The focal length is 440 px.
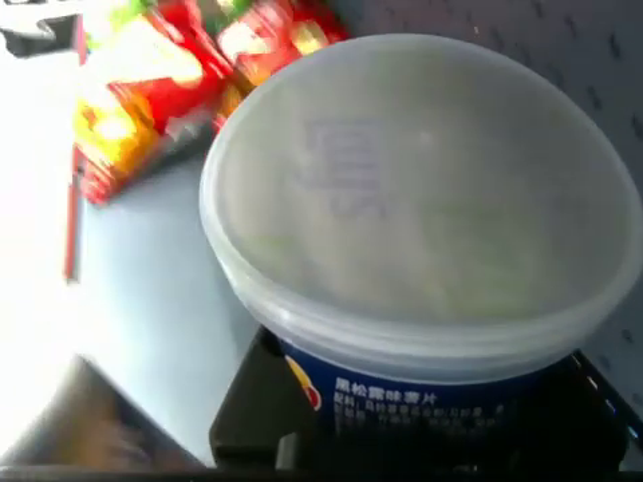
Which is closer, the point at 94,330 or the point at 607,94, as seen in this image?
the point at 607,94

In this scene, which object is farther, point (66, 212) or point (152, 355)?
point (66, 212)

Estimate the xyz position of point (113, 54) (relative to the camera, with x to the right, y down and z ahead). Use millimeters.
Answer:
(-197, -178, 433)

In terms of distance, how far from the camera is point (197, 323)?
341 millimetres

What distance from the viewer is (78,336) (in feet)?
1.111

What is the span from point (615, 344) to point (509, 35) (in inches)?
6.89

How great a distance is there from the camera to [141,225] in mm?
418

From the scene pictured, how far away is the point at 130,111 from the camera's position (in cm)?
43.0

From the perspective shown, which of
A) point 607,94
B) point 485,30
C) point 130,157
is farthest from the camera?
point 130,157

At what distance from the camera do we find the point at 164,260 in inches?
15.20

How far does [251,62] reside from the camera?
425 millimetres

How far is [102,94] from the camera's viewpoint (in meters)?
0.426

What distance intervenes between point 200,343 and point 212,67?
0.806ft

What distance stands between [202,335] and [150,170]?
22.1 centimetres

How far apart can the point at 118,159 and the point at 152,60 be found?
3.91 inches

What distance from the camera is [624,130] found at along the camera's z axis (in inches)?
7.07

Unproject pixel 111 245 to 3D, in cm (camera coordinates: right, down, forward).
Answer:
(-18.4, 0.4, 40.2)

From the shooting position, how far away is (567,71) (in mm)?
201

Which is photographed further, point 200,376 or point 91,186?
point 91,186

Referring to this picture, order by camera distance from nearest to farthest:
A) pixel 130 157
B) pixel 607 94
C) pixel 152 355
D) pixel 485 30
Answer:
pixel 607 94 < pixel 485 30 < pixel 152 355 < pixel 130 157

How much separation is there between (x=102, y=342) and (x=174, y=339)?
5.2 cm

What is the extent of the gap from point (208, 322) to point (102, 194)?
0.643ft

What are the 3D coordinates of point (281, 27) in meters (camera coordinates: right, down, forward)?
(-0.037, -0.203, 0.420)
